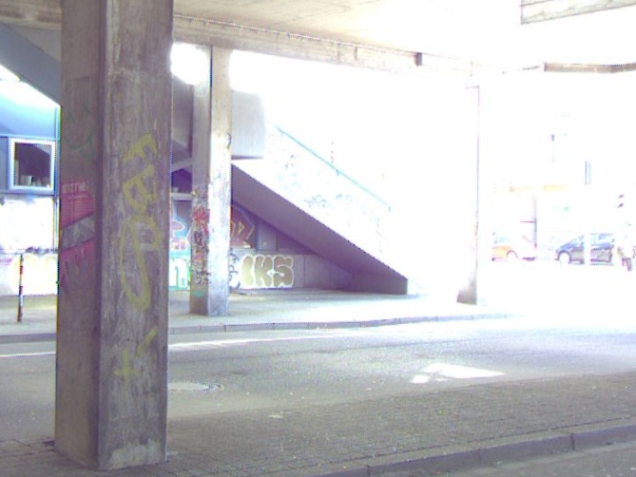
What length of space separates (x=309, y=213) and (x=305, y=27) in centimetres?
427

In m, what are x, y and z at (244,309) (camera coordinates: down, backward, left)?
(1.14, -15.93, 1.25)

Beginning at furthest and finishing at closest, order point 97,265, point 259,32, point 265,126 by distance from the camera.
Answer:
point 265,126
point 259,32
point 97,265

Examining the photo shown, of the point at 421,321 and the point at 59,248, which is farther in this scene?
the point at 421,321

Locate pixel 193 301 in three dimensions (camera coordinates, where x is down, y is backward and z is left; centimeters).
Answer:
(104, -1599, 214)

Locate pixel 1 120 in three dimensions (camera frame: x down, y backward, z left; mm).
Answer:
(-2165, -16966, 5956)

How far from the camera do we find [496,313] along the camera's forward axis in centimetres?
1822

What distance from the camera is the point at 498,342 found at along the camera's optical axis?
12.9m

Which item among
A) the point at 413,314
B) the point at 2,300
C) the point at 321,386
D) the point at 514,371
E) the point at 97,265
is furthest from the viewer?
the point at 413,314

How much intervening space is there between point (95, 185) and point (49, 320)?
89 cm

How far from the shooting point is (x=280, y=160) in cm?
1952

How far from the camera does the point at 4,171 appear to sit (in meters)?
17.1

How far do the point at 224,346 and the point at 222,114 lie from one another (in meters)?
5.72

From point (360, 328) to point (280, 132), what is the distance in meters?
8.70

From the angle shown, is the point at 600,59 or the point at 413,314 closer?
the point at 413,314

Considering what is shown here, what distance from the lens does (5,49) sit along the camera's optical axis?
585 inches

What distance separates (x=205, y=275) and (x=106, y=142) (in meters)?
10.9

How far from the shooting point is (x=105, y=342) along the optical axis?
5168 mm

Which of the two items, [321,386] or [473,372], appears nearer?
[321,386]

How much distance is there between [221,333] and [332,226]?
314 inches

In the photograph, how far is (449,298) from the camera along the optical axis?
20.1 meters

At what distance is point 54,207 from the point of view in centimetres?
536

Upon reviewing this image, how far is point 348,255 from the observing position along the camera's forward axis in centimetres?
2239
